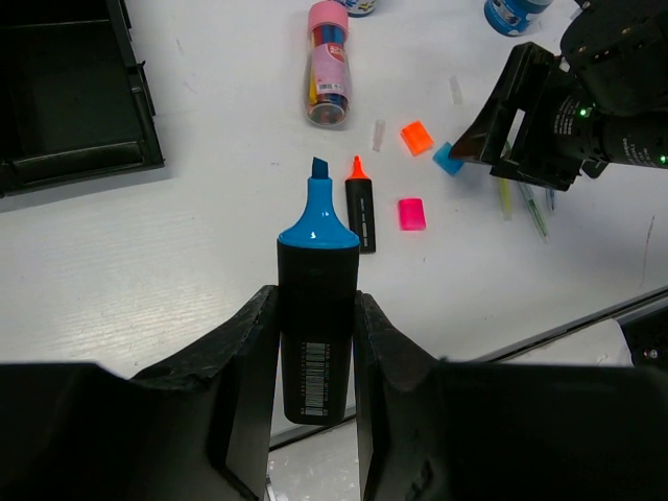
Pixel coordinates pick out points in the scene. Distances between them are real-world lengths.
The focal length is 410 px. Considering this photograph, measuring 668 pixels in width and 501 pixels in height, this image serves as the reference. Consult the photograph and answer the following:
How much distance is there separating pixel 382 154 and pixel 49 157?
29.8 cm

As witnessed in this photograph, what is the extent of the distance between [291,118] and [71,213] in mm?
220

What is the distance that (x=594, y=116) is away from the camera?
29.0cm

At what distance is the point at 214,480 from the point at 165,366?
0.097 feet

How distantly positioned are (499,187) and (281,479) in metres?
0.438

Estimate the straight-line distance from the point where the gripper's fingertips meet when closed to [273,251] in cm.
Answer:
23.9

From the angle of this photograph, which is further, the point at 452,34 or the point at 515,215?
the point at 452,34

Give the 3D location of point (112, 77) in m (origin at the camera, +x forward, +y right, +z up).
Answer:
(0.377, -0.206, 0.164)

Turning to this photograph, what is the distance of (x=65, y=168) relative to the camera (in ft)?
1.047

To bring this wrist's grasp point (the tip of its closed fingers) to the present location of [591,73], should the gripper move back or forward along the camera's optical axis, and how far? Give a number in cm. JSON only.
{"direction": "forward", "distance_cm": 8.9}

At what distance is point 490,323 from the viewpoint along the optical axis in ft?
1.386

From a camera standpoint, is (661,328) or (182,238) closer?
(182,238)

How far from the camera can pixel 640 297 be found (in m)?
0.481

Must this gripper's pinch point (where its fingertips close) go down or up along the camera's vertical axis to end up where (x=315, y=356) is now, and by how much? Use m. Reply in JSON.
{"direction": "down", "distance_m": 0.018}

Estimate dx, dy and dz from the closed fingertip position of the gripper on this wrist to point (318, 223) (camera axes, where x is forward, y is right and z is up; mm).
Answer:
(-19, 1, 26)

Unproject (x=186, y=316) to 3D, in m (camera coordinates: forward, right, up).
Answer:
(0.351, -0.127, -0.054)

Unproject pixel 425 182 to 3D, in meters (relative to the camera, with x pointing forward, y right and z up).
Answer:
(0.439, 0.098, 0.077)

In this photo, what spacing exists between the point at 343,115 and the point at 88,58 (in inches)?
9.56

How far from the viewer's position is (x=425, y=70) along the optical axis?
1.552ft

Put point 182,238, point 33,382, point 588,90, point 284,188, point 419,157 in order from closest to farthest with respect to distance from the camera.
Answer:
point 33,382 → point 588,90 → point 182,238 → point 284,188 → point 419,157

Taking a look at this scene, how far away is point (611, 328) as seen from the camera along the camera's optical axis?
1.482 feet

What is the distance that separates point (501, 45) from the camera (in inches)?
20.17

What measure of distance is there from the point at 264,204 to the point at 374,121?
0.502 ft

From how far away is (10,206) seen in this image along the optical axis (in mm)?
335

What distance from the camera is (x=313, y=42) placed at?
0.410m

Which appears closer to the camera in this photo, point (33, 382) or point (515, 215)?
point (33, 382)

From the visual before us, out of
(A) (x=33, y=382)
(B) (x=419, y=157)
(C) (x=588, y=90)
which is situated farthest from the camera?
(B) (x=419, y=157)
